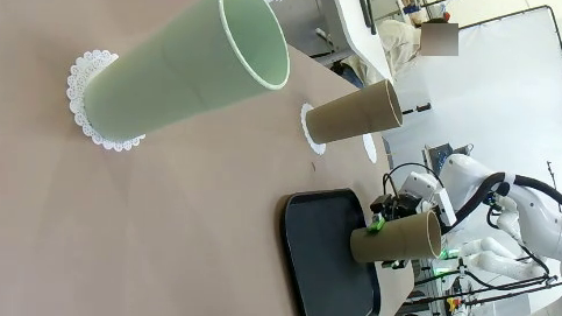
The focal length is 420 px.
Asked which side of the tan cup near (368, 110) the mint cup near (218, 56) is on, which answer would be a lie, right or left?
right

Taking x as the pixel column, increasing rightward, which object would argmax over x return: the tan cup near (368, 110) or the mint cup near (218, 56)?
the tan cup

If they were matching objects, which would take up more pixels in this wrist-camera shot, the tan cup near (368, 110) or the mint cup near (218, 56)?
the mint cup

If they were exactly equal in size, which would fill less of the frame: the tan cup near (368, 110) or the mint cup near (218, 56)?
the tan cup

